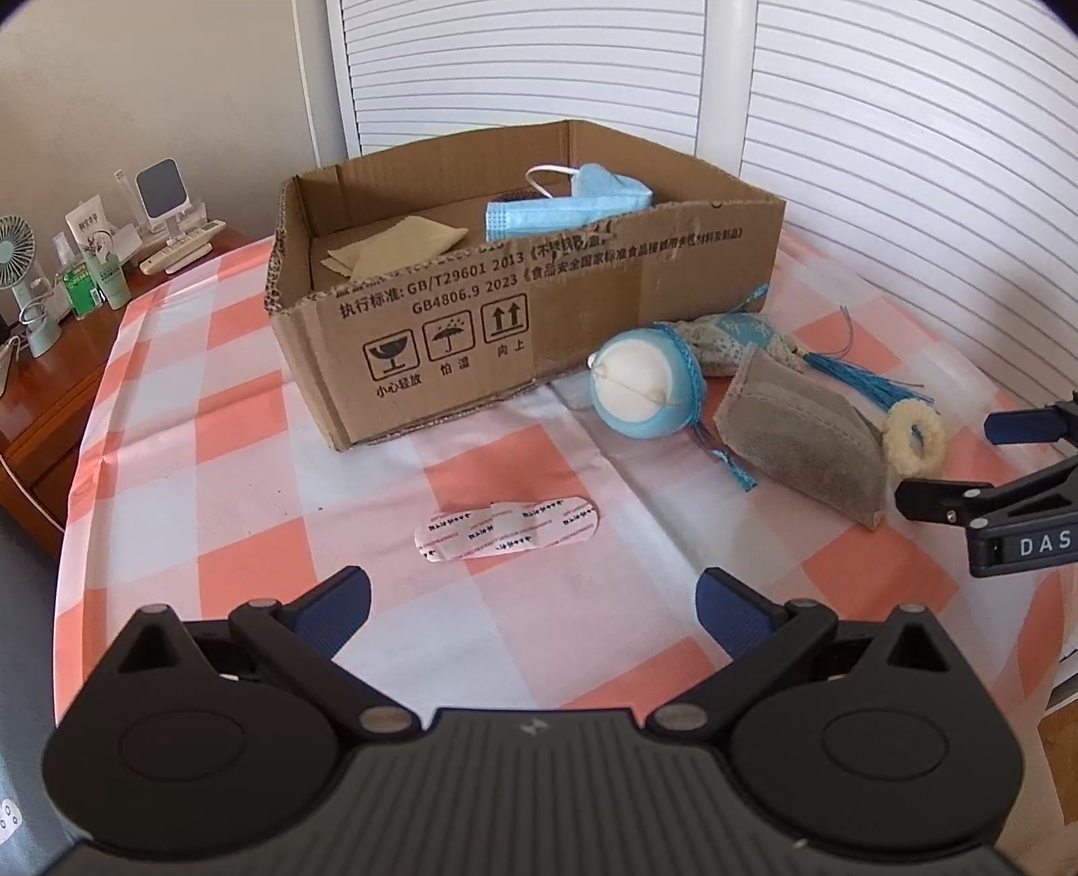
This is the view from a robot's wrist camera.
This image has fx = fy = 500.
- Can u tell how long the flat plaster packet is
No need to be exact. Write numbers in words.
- Seventy millimetres
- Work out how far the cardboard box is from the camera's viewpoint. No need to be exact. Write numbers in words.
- Two hundred seven millimetres
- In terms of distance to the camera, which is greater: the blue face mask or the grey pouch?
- The blue face mask
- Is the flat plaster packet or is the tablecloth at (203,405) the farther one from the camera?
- The tablecloth
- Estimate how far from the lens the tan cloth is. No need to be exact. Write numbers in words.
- Two hundred ninety-six millimetres
